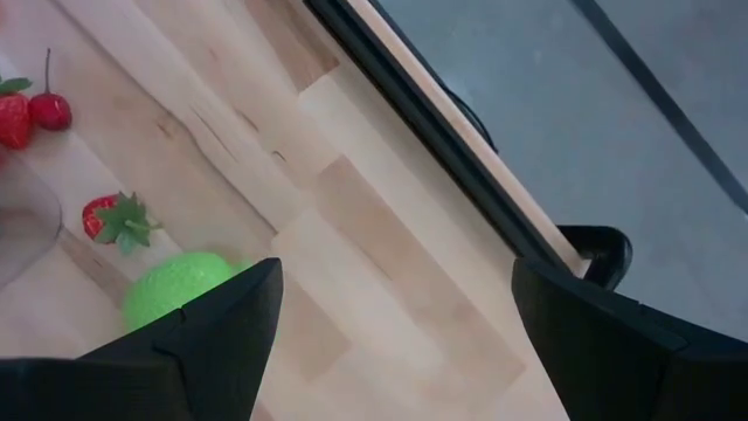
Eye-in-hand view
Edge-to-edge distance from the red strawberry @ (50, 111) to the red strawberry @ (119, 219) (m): 0.055m
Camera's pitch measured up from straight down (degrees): 11°
